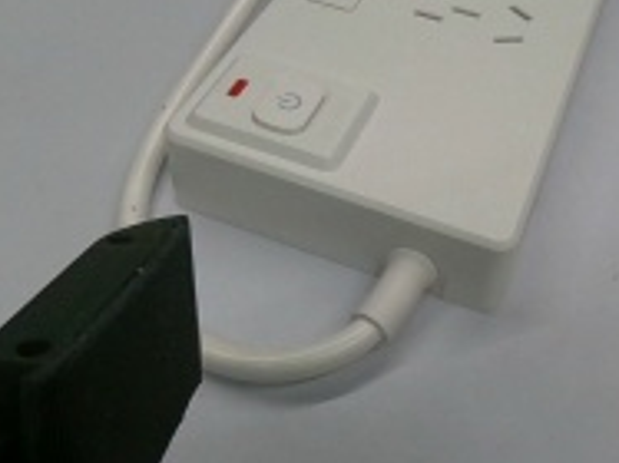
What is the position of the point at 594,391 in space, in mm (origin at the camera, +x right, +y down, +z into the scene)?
(64, 36, 154)

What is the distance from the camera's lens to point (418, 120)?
0.571 ft

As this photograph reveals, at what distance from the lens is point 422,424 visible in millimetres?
151

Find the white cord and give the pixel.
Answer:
(289, 362)

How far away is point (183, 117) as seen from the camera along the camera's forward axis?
177 millimetres

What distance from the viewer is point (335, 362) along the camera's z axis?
0.497ft

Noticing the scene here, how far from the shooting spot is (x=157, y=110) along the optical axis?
0.699 feet

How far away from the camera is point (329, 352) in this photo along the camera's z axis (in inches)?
5.97

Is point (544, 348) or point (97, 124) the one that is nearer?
point (544, 348)

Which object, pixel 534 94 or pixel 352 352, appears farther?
pixel 534 94

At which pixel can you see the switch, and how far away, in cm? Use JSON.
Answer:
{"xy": [286, 110], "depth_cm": 17.3}

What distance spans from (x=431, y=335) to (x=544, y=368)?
0.088ft

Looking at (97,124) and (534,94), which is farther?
(97,124)

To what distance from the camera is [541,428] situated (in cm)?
15.0

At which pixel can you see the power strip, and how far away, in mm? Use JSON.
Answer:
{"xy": [431, 74], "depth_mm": 184}

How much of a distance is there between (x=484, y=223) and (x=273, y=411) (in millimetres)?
61

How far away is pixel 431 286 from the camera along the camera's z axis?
0.167 m

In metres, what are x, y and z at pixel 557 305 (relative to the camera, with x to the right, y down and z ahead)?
(0.060, 0.018, 0.168)

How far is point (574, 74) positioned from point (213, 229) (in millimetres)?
103
